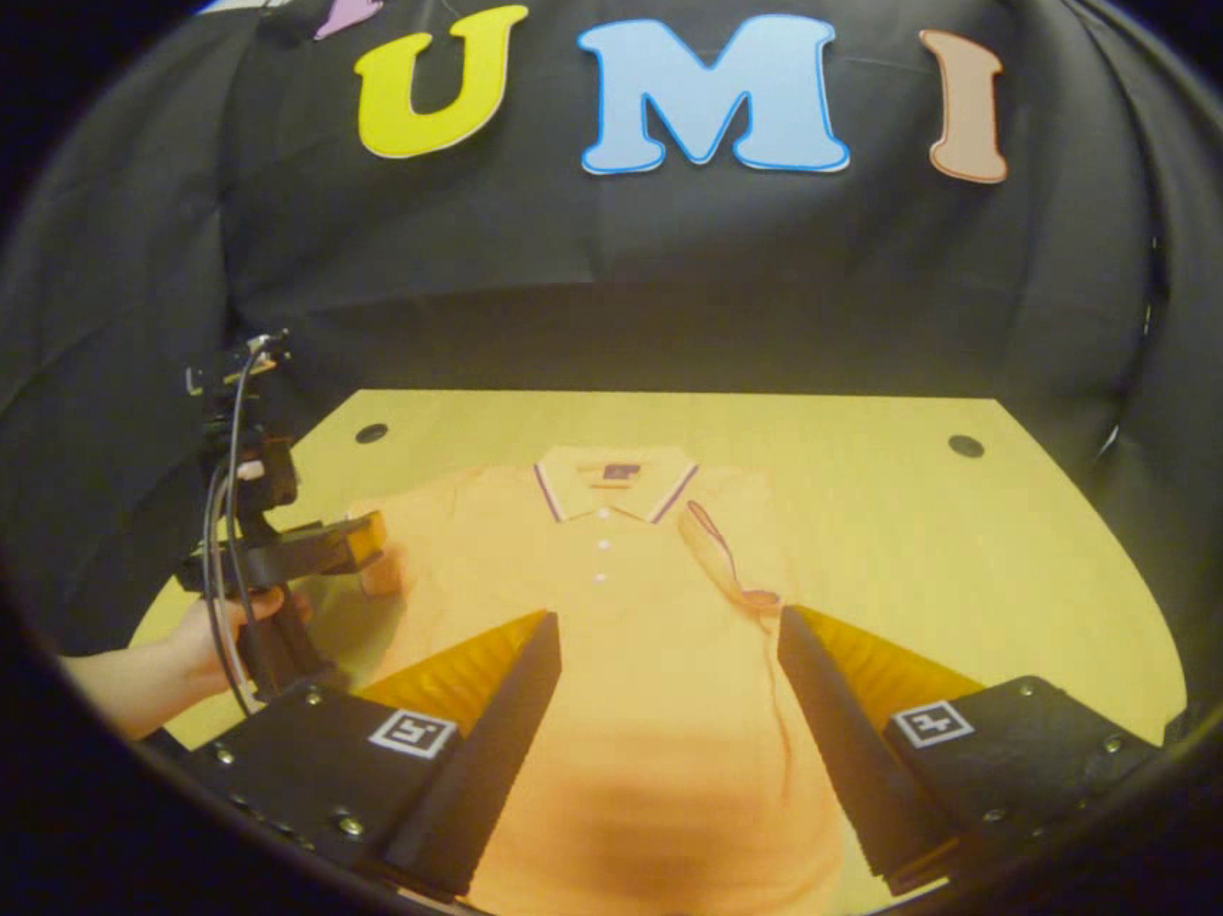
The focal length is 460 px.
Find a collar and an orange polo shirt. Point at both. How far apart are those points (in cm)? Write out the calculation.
Collar: at (657, 468), depth ≈ 50.3 cm
Orange polo shirt: at (664, 664), depth ≈ 28.7 cm
Gap in the image plane ≈ 13.9 cm
Depth gap = 50.3 - 28.7 = 21.6 cm
Total distance = √(gap in the image plane² + depth gap²) = √(13.9² + 21.6²) = 25.7 cm
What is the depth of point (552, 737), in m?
0.23
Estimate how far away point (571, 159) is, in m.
0.52
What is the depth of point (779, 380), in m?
0.66
